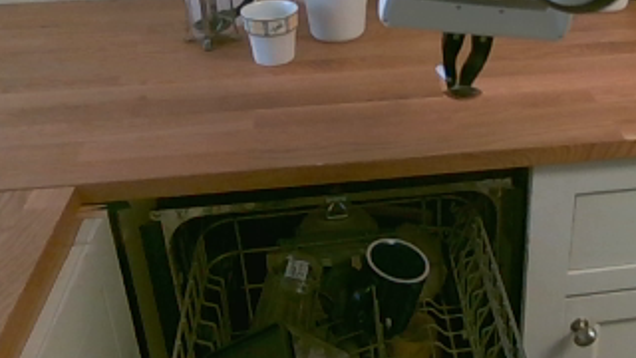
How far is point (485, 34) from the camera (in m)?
0.864
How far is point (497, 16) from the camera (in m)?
0.840
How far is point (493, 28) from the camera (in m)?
0.850
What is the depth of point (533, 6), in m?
0.838
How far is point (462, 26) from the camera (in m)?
0.845
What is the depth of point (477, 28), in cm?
84.9
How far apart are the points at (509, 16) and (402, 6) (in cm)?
11.4
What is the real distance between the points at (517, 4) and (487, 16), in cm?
3.3
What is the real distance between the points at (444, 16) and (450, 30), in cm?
2.6
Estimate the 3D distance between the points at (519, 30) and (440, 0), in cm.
9.6
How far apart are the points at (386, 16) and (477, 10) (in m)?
0.096
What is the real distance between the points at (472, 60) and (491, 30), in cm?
5.1
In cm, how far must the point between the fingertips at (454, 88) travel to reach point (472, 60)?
5.5
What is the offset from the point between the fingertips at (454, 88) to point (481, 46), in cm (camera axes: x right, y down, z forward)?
2.9, -4.6, -5.3
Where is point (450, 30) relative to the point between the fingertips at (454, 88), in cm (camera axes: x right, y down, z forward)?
-0.6, -6.3, -7.1
